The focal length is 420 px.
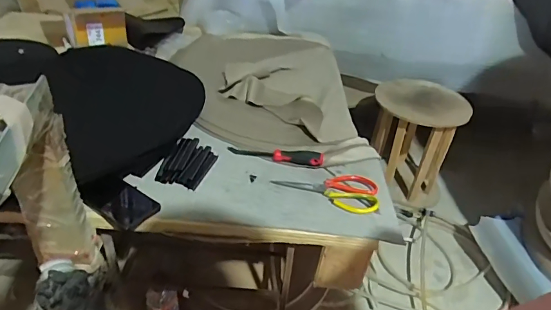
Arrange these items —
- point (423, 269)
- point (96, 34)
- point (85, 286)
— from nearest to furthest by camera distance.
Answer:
1. point (85, 286)
2. point (96, 34)
3. point (423, 269)

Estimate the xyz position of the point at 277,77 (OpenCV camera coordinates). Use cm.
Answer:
(0.4, -21.5, 115.6)

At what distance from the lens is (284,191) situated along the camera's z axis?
31.21 inches

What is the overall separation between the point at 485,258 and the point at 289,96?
31.03 inches

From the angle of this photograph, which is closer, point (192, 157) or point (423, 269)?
point (192, 157)

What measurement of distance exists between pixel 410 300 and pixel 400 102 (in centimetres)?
59.9

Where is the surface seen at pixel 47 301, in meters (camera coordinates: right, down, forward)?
(-0.331, 0.213, 0.606)

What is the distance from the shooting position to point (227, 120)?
3.147 feet

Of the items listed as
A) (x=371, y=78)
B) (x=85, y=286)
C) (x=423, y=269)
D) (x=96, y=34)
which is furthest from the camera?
(x=371, y=78)

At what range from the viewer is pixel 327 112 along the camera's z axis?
122.3 cm

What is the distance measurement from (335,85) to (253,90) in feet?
1.037

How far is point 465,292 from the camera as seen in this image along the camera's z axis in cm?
120.8

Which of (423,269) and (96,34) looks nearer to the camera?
(96,34)

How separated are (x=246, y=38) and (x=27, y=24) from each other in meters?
0.761

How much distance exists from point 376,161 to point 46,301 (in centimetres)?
65.5

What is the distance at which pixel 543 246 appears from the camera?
110.7cm

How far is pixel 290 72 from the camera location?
3.865 ft

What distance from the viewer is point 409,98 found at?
1339 millimetres

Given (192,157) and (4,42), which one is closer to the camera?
(192,157)

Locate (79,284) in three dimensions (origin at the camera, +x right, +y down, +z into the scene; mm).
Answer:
(-297, 197, 631)

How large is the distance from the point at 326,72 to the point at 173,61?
449 millimetres

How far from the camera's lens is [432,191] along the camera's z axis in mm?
1492

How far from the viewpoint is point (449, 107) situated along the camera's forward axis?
1.332 metres
